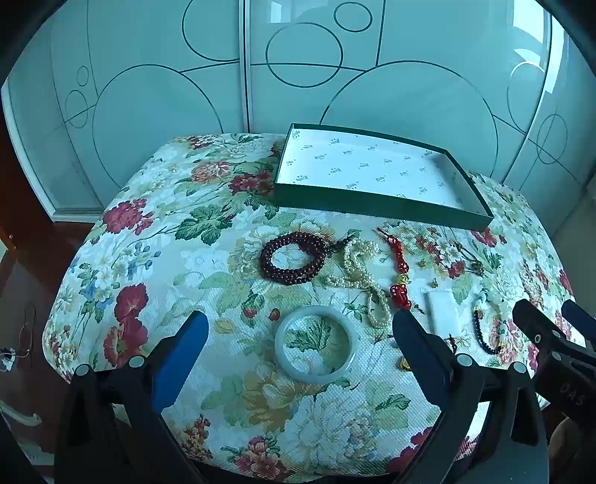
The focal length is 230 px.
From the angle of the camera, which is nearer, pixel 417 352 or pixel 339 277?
pixel 417 352

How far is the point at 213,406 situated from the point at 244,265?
14.1cm

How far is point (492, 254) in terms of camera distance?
25.6 centimetres

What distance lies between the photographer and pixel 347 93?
0.38 m

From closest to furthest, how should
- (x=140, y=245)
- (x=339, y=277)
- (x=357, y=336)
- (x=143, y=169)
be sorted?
1. (x=357, y=336)
2. (x=339, y=277)
3. (x=140, y=245)
4. (x=143, y=169)

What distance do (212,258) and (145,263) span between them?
8.9 cm

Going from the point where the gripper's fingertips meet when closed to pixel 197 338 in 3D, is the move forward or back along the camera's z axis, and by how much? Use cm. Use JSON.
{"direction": "back", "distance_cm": 3.7}

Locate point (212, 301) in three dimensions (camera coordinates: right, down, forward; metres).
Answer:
(-0.084, 0.050, 0.204)

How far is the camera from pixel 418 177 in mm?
359

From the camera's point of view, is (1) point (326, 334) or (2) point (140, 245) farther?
(2) point (140, 245)

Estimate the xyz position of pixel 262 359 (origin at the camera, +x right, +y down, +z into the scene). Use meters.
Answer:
(-0.032, 0.092, 0.173)

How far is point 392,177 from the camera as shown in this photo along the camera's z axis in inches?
13.74

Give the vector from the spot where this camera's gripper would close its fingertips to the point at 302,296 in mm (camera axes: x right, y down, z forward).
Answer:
(2, 10, 82)

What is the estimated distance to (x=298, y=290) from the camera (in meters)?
0.22

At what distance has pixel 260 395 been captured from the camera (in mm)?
153

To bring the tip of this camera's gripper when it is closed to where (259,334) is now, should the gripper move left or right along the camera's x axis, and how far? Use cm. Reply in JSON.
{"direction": "left", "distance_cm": 3.6}

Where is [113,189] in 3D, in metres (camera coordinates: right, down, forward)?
(-0.706, -0.224, 0.621)

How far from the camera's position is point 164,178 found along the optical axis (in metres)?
0.33

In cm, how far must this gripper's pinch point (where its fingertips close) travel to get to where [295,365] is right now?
7.4

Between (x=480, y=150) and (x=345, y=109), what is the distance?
372mm

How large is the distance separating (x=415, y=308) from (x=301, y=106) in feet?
1.44

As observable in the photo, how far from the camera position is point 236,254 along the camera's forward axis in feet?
0.79

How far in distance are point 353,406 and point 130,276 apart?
0.880 ft

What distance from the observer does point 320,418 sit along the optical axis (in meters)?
0.14

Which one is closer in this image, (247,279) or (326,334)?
(326,334)

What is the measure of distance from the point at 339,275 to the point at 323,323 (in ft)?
0.18

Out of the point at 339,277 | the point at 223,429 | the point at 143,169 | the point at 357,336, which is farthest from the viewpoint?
the point at 143,169
